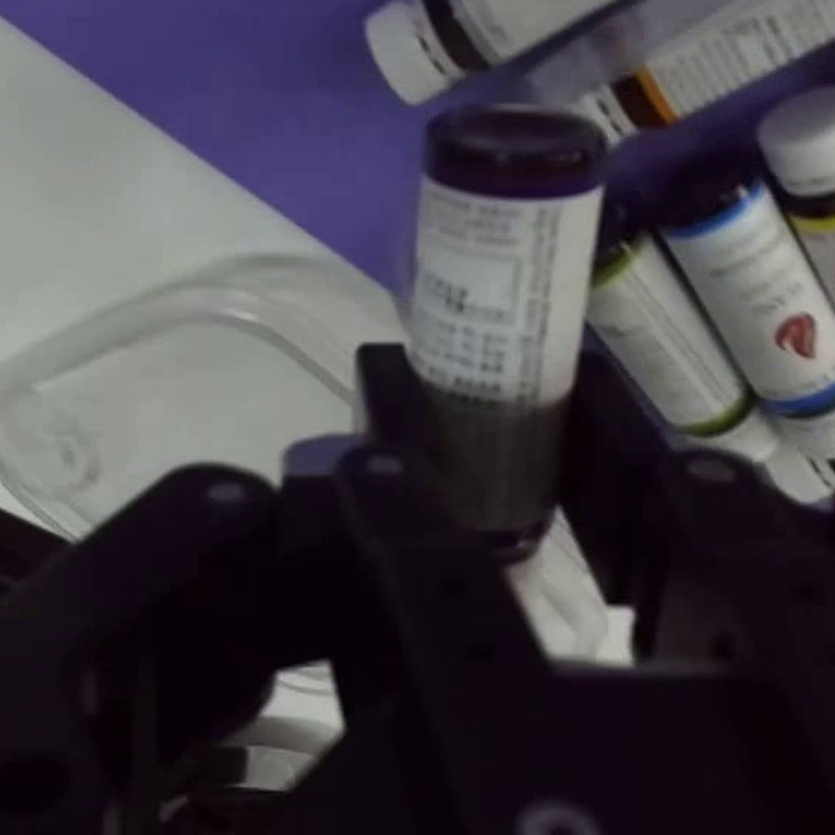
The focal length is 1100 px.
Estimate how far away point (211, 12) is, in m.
0.25
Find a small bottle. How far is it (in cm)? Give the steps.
Location: (507, 280)
Edge pixels: (405, 315), (583, 337)
Size in pixels = sqrt((583 - 405)^2 + (337 - 315)^2) = 179 px
Real size: about 2.5 cm
Depth = focal length * real size / size in pixels = 1100 * 2.5 / 179 = 15.4 cm
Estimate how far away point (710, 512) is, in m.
0.12
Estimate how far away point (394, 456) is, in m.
0.13
